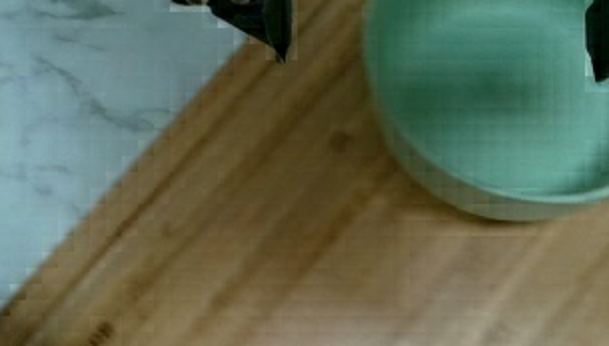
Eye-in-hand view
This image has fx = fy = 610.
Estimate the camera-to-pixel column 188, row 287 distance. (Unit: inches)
Around 9.8 inches.

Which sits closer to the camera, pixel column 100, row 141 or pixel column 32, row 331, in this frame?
Going with pixel column 32, row 331.

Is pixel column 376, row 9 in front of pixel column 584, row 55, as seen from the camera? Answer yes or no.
yes

